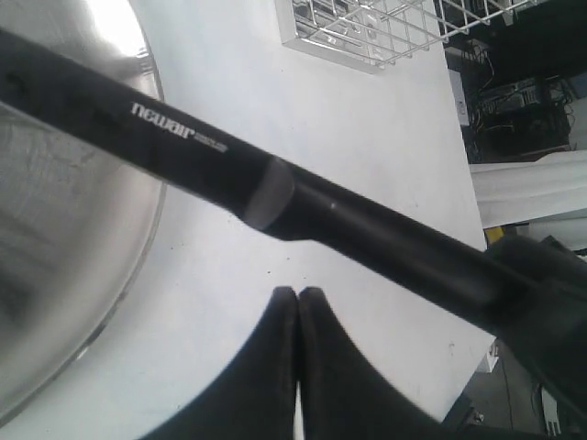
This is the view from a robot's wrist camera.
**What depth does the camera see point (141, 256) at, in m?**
0.210

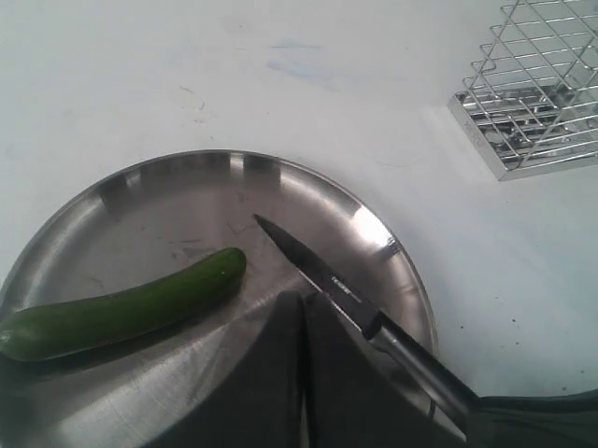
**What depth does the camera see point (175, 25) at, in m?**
0.454

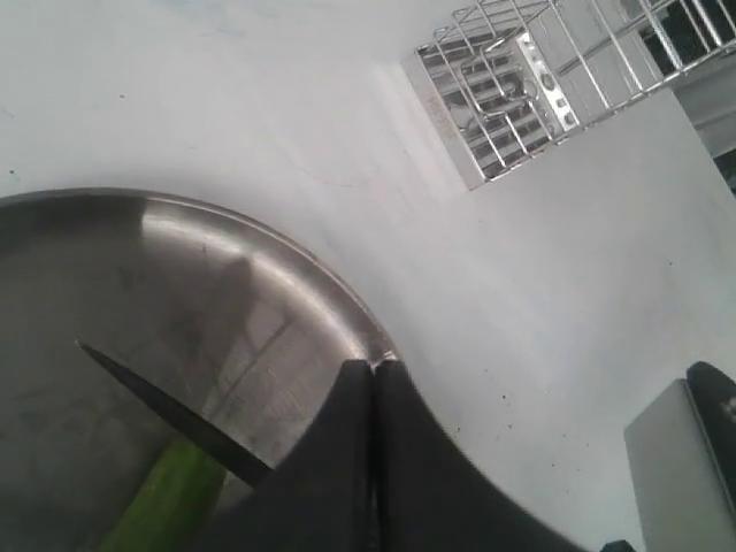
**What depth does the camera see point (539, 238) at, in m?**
0.403

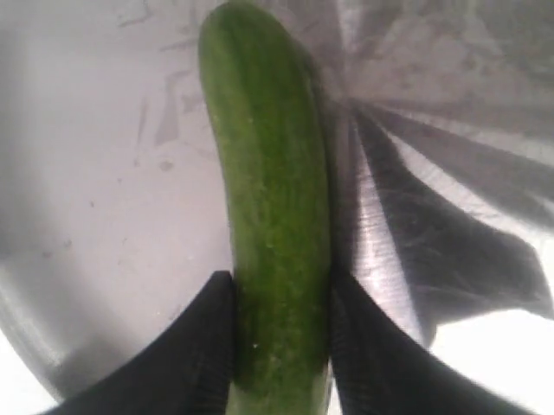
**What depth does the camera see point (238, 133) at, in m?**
0.099

